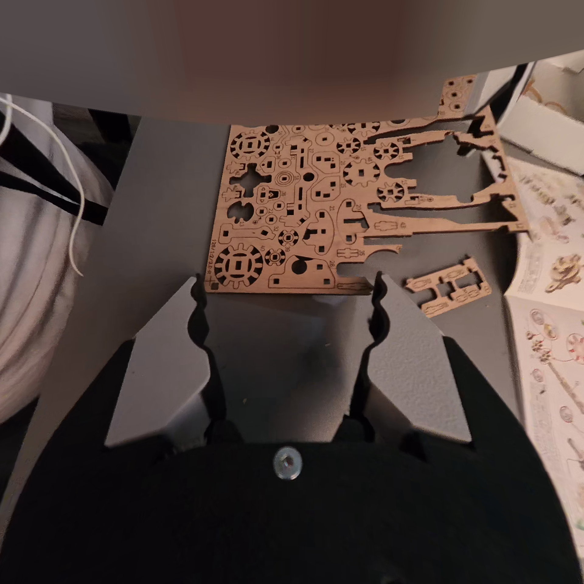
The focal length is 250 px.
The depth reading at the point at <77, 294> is 14 cm.
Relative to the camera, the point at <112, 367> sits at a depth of 8 cm.
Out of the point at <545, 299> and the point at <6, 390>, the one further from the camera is the point at <545, 299>.
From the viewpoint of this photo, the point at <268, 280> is 15 cm away.
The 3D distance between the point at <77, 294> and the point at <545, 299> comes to 32 cm.
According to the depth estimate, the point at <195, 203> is 17 cm from the camera.
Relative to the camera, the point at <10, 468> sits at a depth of 21 cm.
